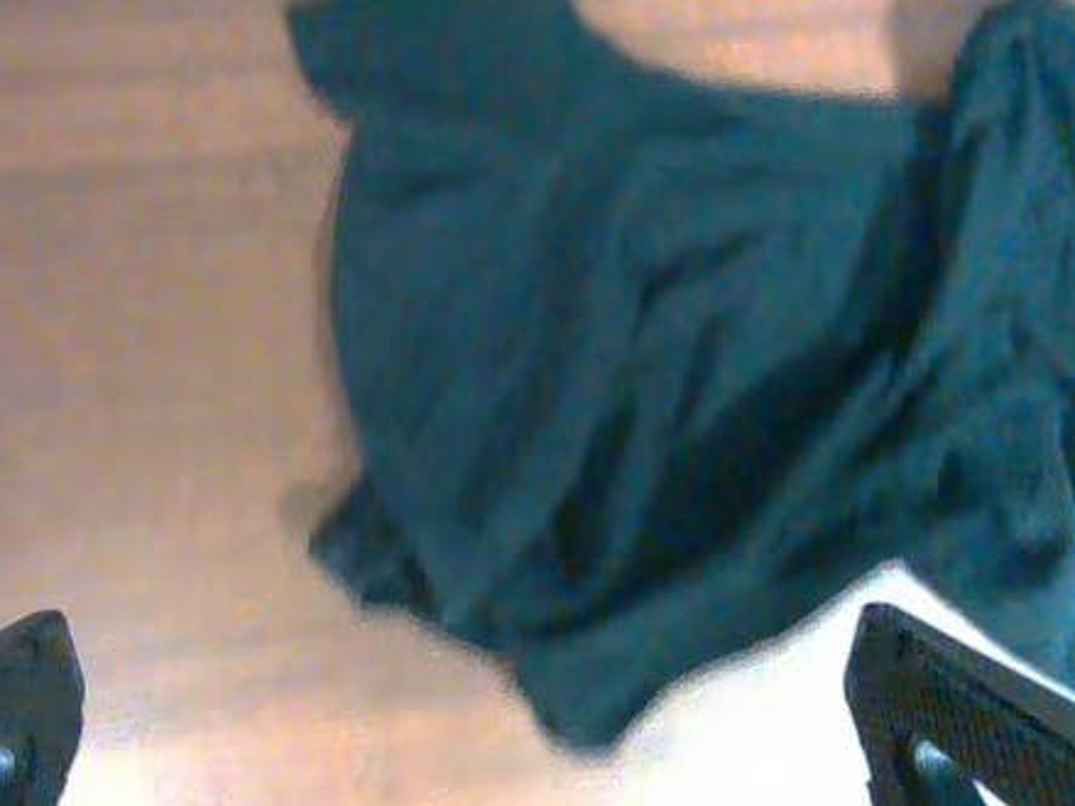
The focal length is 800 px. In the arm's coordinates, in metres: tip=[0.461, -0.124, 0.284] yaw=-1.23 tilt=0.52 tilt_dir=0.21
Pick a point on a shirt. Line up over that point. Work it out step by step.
Shirt: at (738, 344)
Going straight down, the gripper lands at: (423, 474)
Error right in the picture ≈ 0.157 m
Error up in the picture ≈ 0.066 m
Picture right, in the arm's axes = (cos(yaw), sin(yaw)) = (cos(-1.23), sin(-1.23)) = (0.334, -0.942)
Picture up, in the arm's axes = (-sin(yaw), cos(yaw)) = (0.942, 0.334)
Move = error right × picture right + error up × picture up = 0.157 × (0.334, -0.942) + 0.066 × (0.942, 0.334) = (0.115, -0.126) m
Goal = tip + move = (0.461, -0.124) + (0.115, -0.126) = (0.576, -0.250) m
Length of the move = √(0.115² + (-0.126)²) = 0.171 m
Lined up already (within 0.02 m)? 0.171 ≥ 0.02, so no
